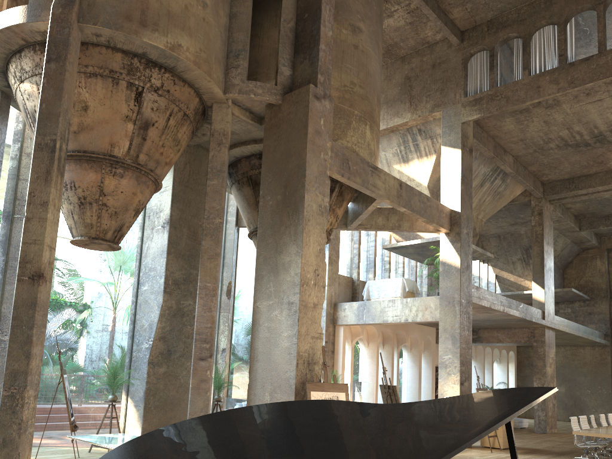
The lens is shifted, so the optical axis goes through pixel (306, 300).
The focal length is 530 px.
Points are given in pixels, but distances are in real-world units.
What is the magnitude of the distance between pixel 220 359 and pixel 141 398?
12.1ft

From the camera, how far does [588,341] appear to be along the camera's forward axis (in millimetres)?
24260

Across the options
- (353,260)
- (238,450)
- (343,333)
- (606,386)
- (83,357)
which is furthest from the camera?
(83,357)

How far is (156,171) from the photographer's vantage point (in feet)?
29.6

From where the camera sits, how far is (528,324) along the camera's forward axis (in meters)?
18.7

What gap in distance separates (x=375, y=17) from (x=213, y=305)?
8174mm

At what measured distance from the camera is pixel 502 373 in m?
27.1

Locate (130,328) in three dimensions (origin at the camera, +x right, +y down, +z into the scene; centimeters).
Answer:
(-1237, 197, 3703)

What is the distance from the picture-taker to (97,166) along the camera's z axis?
8324mm

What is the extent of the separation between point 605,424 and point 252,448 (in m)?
14.7

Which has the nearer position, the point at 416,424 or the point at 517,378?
the point at 416,424

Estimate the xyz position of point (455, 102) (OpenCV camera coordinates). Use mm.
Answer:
(4196, -5573, 14780)

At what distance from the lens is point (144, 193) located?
29.6 feet

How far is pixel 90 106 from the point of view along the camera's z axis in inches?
316

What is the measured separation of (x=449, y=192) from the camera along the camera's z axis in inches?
571

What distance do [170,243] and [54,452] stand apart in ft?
14.8

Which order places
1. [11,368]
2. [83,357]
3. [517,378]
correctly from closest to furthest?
[11,368] → [517,378] → [83,357]

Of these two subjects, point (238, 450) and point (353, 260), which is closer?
point (238, 450)

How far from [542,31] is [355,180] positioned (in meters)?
7.30

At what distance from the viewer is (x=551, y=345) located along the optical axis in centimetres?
1974

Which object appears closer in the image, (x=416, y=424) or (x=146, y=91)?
(x=416, y=424)

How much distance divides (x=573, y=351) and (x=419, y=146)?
54.3 feet

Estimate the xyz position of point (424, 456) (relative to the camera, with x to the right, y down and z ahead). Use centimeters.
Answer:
(28, 37, 126)
